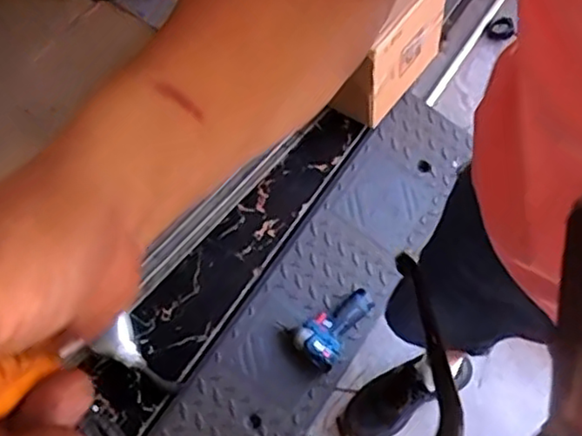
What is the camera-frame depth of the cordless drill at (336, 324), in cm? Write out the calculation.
Edge pixels: (366, 290), (306, 356)
Physical size across the view ≈ 18.7 cm
Size in pixels = √((366 − 306)² + (356 − 290)²) = 89 px
Focal length ≈ 650 px
Distance = focal length × physical size ÷ size in pixels = 650 × 18.7 ÷ 89 = 136.6 cm
